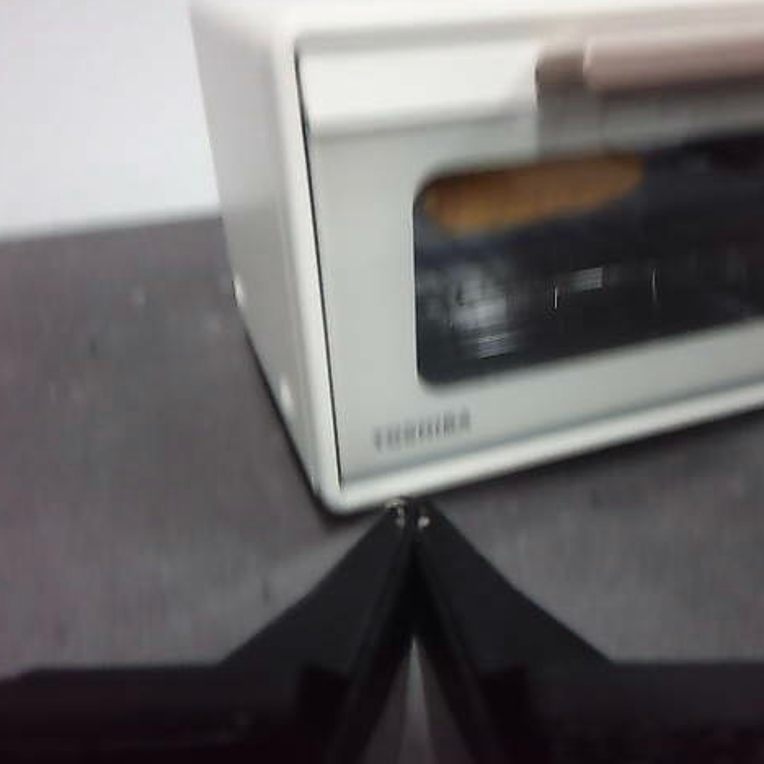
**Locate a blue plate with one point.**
Can't see any blue plate

